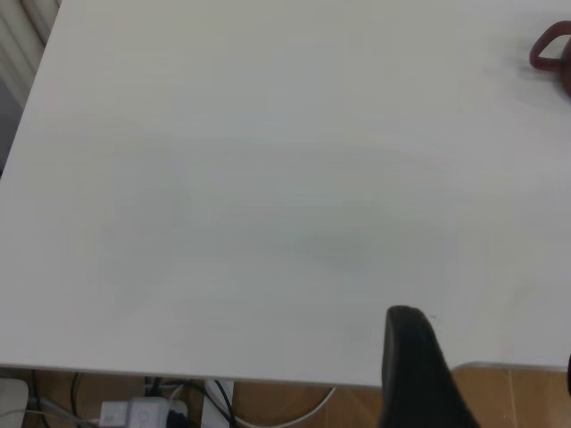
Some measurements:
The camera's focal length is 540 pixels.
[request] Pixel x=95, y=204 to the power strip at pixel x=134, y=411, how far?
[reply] 62.9 centimetres
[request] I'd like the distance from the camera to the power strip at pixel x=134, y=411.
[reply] 101.9 centimetres
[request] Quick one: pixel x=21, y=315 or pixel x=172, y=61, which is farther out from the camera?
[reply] Pixel x=172, y=61
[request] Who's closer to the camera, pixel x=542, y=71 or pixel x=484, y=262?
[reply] Pixel x=484, y=262
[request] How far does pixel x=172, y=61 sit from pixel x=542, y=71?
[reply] 39.3 centimetres
